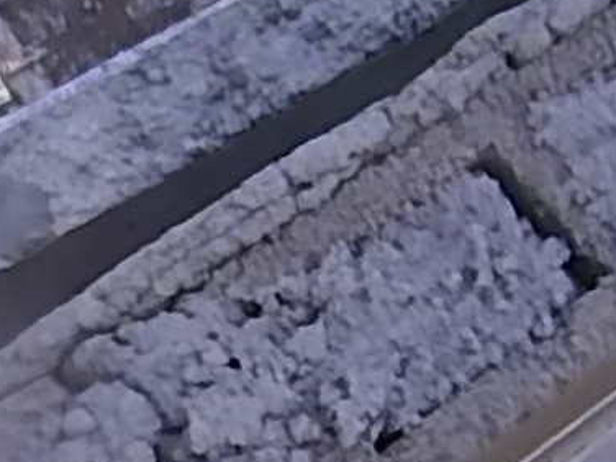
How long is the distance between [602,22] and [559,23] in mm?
19

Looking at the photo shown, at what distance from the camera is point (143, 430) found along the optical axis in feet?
1.103

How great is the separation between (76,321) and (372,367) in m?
0.092

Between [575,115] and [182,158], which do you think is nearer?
[575,115]

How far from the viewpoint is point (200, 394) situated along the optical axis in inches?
13.34

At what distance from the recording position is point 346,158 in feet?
1.236

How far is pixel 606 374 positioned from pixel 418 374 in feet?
0.213

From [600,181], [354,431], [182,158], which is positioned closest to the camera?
[354,431]

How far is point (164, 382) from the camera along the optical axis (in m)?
0.343

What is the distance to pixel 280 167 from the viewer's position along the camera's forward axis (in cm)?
37.1

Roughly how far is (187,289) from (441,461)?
9.5 centimetres

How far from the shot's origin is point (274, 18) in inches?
34.31

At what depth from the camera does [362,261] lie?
367 mm

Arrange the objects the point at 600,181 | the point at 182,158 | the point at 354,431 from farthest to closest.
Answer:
the point at 182,158
the point at 600,181
the point at 354,431

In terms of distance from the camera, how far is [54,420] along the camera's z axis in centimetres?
33.5

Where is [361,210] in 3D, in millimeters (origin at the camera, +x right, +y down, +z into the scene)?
(17, -7, 377)

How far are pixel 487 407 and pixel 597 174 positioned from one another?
90 mm

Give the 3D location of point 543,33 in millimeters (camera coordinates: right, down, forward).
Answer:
(81, -68, 404)

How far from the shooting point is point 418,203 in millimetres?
382

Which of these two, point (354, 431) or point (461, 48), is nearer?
point (354, 431)

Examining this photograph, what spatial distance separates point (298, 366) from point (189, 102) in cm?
52.2

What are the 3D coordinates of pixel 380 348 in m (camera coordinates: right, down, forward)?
(0.022, 0.036, 0.353)
